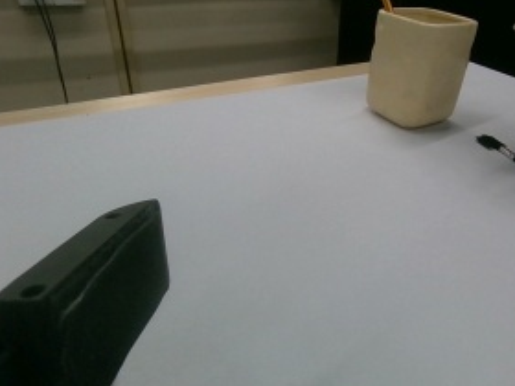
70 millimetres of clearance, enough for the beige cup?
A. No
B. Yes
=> A. No
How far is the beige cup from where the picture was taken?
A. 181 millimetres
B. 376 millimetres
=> B. 376 millimetres
